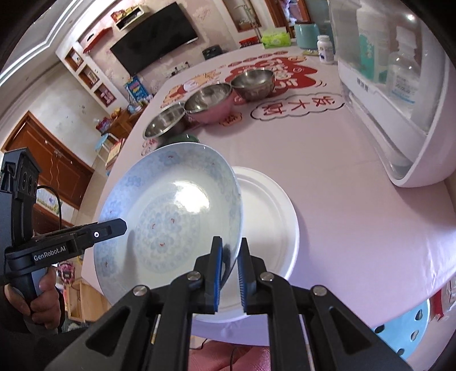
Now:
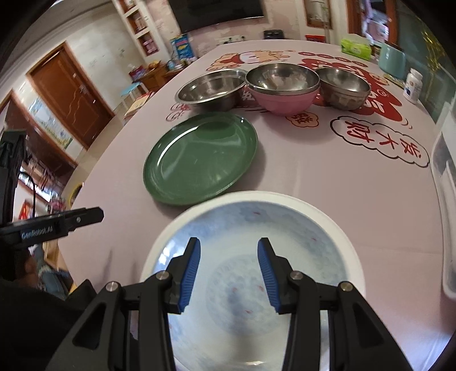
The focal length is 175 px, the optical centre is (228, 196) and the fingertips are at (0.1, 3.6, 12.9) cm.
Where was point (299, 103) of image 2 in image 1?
[222, 110]
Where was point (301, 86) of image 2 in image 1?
[222, 97]
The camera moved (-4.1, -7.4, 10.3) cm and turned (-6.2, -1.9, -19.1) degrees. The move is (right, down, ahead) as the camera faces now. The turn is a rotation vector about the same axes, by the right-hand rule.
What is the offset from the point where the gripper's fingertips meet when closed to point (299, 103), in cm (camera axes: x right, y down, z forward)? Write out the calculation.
Same point in image 1: (222, 110)
Lens distortion: too large to triangulate
Estimated depth ≈ 21.0 cm
Right of the camera ≈ 10.1 cm
Down from the camera ≈ -13.4 cm
From the fingertips = (right, down, depth) - fingertips = (10.1, -13.4, 21.0) - (0.1, 3.6, 12.9) = (10.0, -17.0, 8.1) cm
If I closed now, would that point be between the fingertips? no
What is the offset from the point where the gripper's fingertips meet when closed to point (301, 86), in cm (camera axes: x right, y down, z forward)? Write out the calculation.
Same point in image 1: (222, 97)
Lens distortion: too large to triangulate
Estimated depth ≈ 22.8 cm
Right of the camera ≈ 12.0 cm
Down from the camera ≈ -18.1 cm
From the fingertips = (right, down, depth) - fingertips = (12.0, -18.1, 22.8) - (0.1, 3.6, 12.9) = (11.9, -21.7, 9.9) cm
If I closed now, would that point be between the fingertips? no
